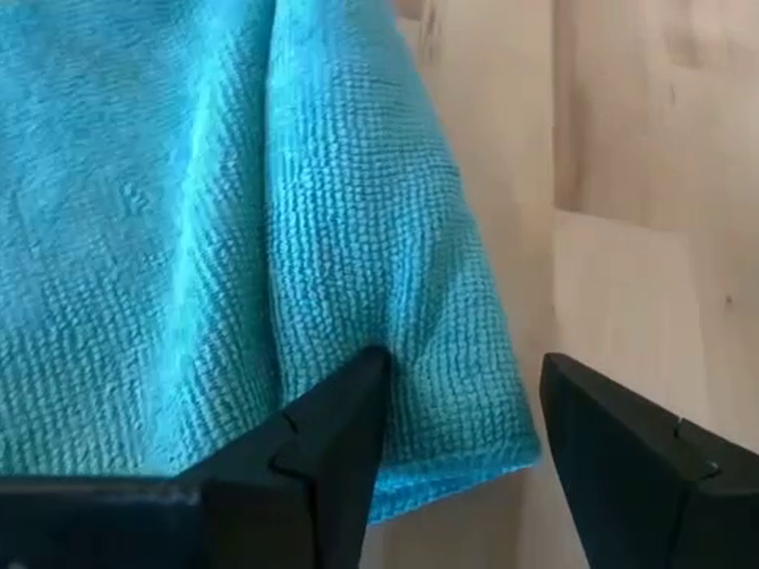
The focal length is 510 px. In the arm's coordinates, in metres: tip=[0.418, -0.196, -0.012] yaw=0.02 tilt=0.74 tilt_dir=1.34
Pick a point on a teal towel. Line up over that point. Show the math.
Teal towel: pixel (193, 220)
Spot straight below the gripper: (472, 378)
Gap right in the image ≈ -0.061 m
Gap up in the image ≈ 0.032 m
Image right, in the arm's axes = (cos(yaw), sin(yaw)) = (cos(0.02), sin(0.02)) = (1.000, 0.020)
Image up, in the arm's axes = (-sin(yaw), cos(yaw)) = (-0.020, 1.000)
Move = gap right * image right + gap up * image up = -0.061 * (1.000, 0.020) + 0.032 * (-0.020, 1.000) = (-0.062, 0.031) m
Target = tip + move = (0.418, -0.196) + (-0.062, 0.031) = (0.356, -0.165) m
Distance to move = sqrt((-0.062)^2 + 0.031^2) = 0.069 m
Lined up to begin with (within 0.02 m)? 0.069 >= 0.02, so no
